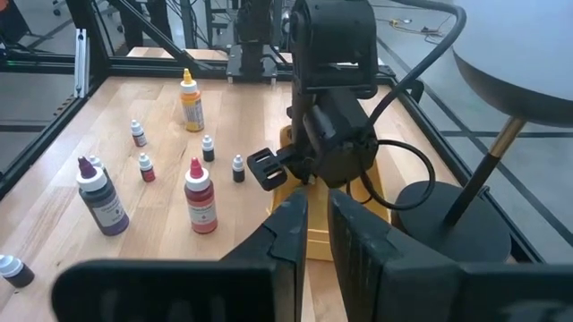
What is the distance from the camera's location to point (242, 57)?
708 mm

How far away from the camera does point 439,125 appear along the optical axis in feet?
7.511

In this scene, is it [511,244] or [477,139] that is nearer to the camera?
[511,244]

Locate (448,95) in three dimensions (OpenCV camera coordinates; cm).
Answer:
(154.2, -60.6, 272.4)

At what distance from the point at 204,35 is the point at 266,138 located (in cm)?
251.1

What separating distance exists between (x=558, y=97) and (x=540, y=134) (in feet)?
9.119

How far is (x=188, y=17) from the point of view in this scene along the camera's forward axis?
183.7 centimetres

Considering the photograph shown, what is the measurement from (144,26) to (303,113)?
0.523m

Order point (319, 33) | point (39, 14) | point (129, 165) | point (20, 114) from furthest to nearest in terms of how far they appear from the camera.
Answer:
point (39, 14) > point (20, 114) > point (129, 165) > point (319, 33)

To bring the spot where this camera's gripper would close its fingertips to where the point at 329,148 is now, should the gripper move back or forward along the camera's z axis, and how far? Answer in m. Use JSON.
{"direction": "forward", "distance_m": 0.152}

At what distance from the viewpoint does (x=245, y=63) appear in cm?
71.1

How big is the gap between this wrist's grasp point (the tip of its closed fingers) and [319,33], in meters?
0.193

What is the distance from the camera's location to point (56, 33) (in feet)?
9.548

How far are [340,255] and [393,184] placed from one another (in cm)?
43.7

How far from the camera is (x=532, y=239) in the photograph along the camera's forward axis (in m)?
1.486

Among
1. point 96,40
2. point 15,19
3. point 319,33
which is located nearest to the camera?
point 319,33

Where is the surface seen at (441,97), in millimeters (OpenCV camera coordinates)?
(1448, -567, 2662)

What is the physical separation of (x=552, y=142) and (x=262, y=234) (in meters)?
2.997

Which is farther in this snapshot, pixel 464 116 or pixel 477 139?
pixel 464 116

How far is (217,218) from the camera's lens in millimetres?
391

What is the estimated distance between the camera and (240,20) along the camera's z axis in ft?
2.080

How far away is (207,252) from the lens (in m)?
0.369

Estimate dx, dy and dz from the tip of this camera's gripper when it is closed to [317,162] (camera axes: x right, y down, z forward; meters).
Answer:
(0.020, -0.016, 0.168)

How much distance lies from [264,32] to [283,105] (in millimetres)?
168

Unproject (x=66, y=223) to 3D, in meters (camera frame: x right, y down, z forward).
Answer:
(-0.294, 0.086, 0.385)

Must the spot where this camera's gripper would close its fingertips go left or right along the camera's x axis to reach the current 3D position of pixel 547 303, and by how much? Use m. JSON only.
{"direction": "right", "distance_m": 0.021}

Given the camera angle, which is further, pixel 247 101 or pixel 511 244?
pixel 247 101
